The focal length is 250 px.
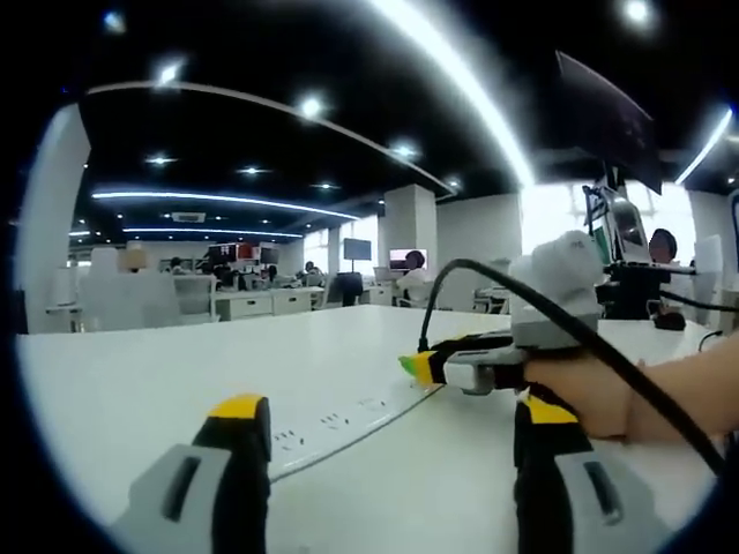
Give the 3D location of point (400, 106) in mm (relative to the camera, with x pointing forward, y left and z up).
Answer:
(2457, -160, 2240)

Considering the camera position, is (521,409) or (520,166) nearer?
(521,409)

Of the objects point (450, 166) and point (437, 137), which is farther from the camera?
point (450, 166)

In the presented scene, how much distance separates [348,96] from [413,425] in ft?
10.34

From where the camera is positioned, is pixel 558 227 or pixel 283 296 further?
pixel 558 227

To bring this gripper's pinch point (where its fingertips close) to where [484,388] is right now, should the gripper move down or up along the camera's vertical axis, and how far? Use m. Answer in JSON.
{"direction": "down", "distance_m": 0.034}

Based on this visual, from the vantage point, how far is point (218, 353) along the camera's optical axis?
33.7 cm

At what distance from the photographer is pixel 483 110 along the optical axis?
203.0 centimetres

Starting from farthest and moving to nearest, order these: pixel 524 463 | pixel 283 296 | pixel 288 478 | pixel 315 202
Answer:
1. pixel 315 202
2. pixel 283 296
3. pixel 288 478
4. pixel 524 463

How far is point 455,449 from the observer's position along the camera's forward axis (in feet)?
0.47

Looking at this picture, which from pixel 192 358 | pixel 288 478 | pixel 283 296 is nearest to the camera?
pixel 288 478

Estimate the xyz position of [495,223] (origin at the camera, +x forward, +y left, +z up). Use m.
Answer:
(4.883, -2.392, 1.370)

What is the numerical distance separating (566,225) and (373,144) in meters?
3.86

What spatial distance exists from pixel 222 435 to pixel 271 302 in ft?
7.28

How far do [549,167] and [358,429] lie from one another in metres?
4.91

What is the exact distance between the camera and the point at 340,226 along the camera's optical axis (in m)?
6.60

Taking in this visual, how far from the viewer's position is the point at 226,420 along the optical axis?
8.1 cm

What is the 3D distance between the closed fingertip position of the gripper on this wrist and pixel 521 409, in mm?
73

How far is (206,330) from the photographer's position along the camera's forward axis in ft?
1.62

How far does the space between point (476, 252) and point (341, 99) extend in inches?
164.77

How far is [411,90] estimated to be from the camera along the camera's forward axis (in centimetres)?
214.8

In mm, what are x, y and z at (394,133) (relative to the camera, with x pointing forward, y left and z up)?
(3062, -102, 2219)

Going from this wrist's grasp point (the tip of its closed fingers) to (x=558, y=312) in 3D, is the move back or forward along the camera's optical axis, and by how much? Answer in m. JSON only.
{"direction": "back", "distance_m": 0.027}

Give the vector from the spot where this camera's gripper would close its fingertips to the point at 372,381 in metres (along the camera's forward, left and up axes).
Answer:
(0.151, 0.015, -0.064)

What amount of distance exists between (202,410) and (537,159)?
4709mm

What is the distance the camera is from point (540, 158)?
10.281 ft

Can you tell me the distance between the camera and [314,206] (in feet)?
18.89
